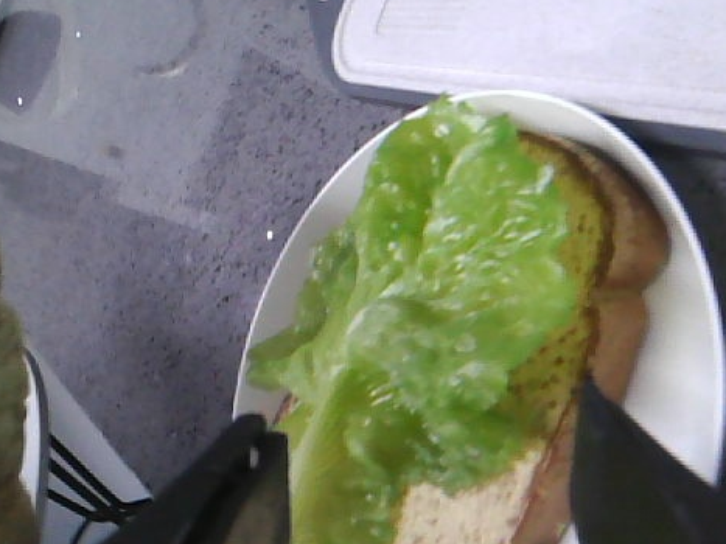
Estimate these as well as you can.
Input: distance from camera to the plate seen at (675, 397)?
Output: 7.0 inches
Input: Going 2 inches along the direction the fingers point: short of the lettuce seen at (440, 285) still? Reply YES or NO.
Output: YES
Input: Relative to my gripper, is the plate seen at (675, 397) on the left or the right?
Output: right
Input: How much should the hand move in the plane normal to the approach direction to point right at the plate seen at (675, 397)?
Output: 2.3 inches right; 0.9 inches down
